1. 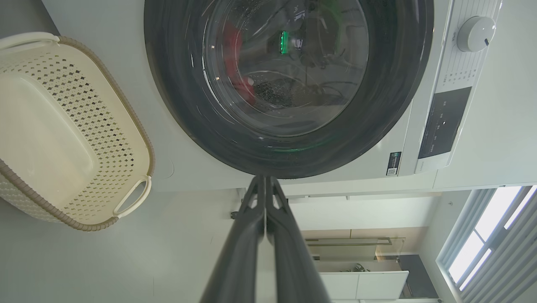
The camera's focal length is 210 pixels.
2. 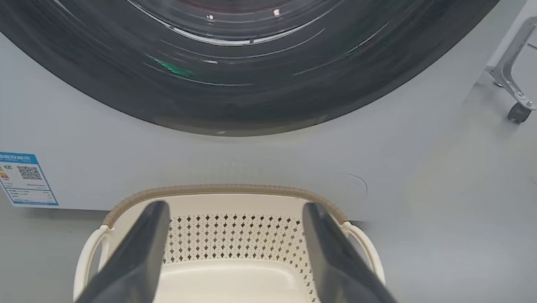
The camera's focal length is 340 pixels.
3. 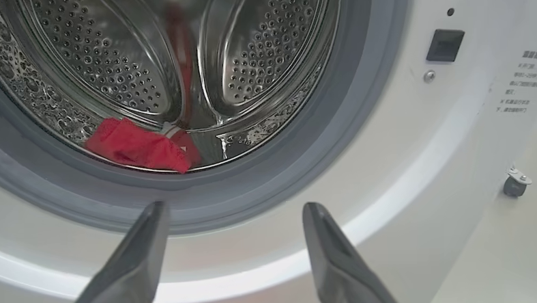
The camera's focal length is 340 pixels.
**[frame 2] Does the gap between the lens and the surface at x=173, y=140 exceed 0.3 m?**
Yes

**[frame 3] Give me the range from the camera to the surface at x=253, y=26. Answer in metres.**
0.499 m

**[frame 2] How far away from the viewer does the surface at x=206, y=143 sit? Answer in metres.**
0.398 m

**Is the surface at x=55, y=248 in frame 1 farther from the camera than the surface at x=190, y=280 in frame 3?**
Yes

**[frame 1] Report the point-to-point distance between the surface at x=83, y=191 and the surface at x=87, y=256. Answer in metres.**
0.202 m

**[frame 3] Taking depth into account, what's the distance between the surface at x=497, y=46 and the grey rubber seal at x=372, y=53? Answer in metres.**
0.083 m

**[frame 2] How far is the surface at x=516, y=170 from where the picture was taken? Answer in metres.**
0.794 m

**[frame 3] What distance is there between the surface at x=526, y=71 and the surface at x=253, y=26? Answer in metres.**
0.352 m

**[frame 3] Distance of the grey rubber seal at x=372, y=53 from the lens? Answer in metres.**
0.227 m

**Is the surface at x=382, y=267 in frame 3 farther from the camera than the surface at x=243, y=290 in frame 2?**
No

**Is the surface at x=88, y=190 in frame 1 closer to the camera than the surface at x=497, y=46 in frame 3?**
No

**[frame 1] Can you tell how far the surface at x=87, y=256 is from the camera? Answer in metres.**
0.444 m

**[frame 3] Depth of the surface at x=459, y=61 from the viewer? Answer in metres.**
0.243 m

